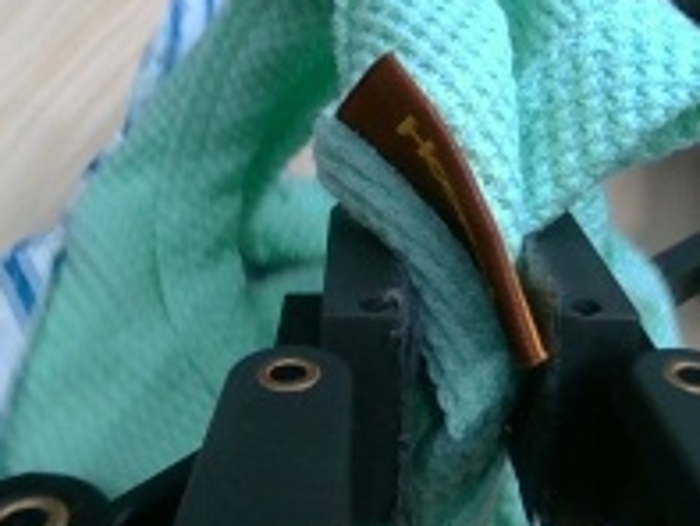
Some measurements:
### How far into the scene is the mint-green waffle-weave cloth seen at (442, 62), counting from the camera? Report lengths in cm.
9.0 cm

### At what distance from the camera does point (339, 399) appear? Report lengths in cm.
6.8 cm

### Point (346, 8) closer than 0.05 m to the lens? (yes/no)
No

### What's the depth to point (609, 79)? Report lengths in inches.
3.6 in

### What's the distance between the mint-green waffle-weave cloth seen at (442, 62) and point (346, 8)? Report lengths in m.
0.015 m

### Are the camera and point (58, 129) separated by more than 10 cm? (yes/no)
Yes

